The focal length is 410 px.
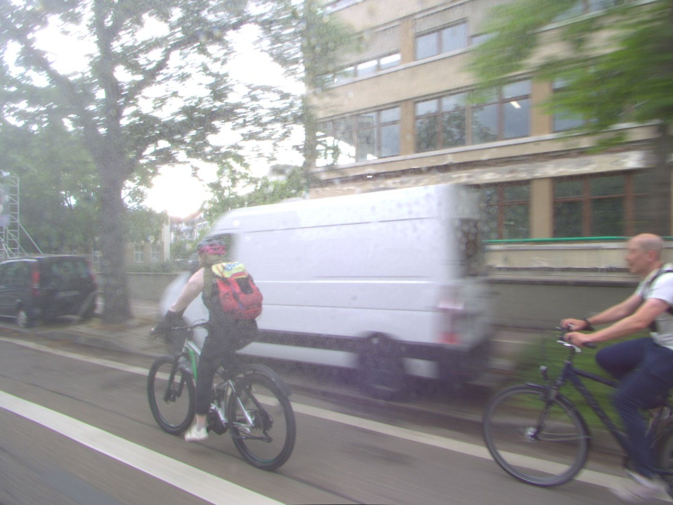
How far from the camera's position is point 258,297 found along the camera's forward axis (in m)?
2.94

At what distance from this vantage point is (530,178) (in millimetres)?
16775

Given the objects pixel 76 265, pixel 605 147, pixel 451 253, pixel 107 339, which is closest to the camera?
pixel 451 253

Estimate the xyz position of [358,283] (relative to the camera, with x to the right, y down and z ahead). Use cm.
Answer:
(27, 36, 502)

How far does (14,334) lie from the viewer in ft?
31.1

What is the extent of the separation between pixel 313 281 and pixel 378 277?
0.94 meters

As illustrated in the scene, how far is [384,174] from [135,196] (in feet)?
107

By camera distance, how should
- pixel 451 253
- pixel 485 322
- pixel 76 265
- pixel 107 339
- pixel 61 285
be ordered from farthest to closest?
pixel 76 265, pixel 61 285, pixel 107 339, pixel 485 322, pixel 451 253

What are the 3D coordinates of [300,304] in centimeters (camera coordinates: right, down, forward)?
(-46, 67, 544)

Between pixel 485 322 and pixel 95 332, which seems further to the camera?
pixel 95 332

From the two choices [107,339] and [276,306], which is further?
[107,339]

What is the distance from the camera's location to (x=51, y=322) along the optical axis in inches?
430

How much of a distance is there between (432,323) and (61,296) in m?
10.3

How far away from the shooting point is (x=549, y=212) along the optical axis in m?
16.4

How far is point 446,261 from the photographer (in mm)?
4463

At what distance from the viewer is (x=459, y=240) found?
14.6ft

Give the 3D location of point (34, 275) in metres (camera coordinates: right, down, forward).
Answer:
(-7.47, 0.54, 10.31)

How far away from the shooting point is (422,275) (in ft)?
15.1

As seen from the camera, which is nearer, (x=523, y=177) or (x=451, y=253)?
(x=451, y=253)

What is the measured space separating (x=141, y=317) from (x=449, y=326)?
8.05m

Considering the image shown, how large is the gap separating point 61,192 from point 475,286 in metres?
11.1

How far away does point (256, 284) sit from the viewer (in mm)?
3019

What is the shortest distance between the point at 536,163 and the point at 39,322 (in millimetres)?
17819
